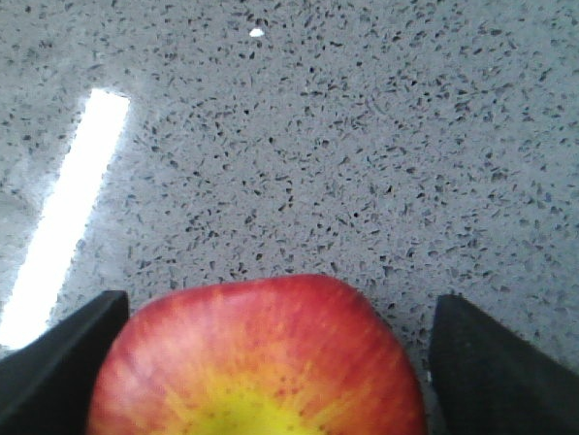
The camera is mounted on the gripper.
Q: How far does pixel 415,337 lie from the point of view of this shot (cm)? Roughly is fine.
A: About 15 cm.
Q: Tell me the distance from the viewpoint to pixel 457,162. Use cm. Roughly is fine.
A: About 16 cm.
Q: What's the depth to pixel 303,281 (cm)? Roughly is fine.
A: About 10 cm.
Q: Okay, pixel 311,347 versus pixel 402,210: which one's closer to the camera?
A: Pixel 311,347.
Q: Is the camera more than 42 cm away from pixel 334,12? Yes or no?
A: No.
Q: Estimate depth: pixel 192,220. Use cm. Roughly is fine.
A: About 16 cm.
